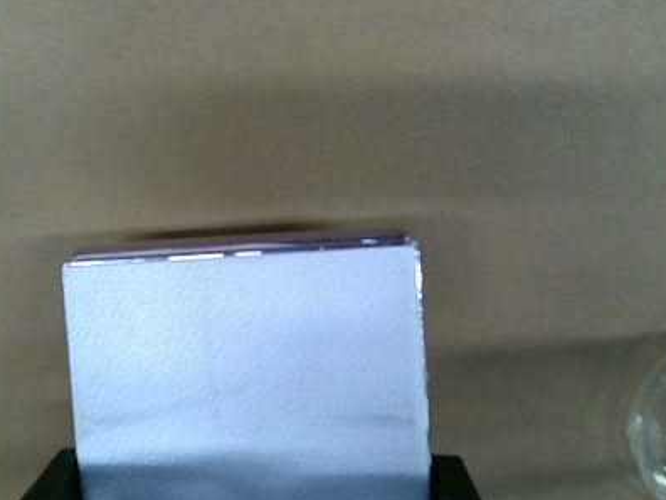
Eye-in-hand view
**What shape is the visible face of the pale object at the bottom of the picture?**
Roughly rectangular

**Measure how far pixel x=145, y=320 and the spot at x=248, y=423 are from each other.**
31mm

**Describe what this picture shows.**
A pale bluish-white object with a textured face and a dark, shiny top edge sits between black gripper tips over a plain brown surface, with part of a clear, rounded object at the right edge.

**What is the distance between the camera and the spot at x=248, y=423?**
137mm

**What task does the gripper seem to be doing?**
It seems to be holding or picking up a flat-faced, pale object over a brown surface.

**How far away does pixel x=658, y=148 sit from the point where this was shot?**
180mm

